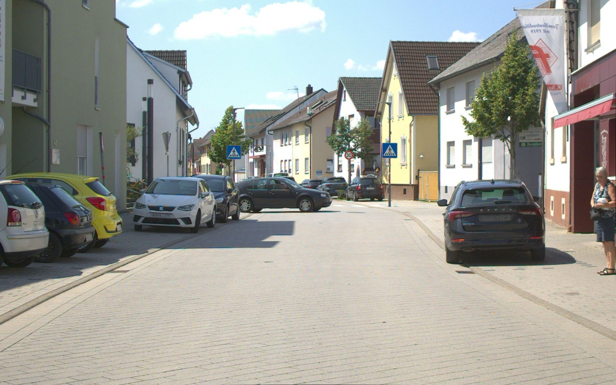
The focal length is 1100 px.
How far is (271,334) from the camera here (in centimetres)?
1013

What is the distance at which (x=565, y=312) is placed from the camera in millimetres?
12532

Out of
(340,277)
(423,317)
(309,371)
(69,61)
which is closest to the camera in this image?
(309,371)

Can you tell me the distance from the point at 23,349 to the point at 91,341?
0.63m

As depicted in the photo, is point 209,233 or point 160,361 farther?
point 209,233

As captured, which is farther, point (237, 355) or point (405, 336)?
point (405, 336)

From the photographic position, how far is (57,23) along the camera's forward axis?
1176 inches

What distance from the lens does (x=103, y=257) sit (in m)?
20.0

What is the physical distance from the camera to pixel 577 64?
27902 millimetres

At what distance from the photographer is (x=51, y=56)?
2963cm

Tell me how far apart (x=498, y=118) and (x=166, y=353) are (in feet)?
110

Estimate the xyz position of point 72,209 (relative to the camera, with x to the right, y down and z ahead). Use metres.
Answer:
(-4.02, 0.35, 18.91)

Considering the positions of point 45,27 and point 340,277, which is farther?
point 45,27

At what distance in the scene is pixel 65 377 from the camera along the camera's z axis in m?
8.14

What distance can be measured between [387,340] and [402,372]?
5.50 feet

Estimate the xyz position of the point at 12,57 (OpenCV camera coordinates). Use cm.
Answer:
(-702, -311, 2623)

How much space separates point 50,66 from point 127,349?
69.7 feet

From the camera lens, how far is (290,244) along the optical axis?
2394cm

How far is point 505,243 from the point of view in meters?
18.7

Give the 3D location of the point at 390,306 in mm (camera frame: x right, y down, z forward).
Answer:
(977, 1355, 12722)

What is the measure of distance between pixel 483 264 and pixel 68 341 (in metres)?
10.9

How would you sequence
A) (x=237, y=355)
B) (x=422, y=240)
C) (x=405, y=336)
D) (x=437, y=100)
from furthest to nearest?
(x=437, y=100) → (x=422, y=240) → (x=405, y=336) → (x=237, y=355)

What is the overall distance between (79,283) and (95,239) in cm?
374
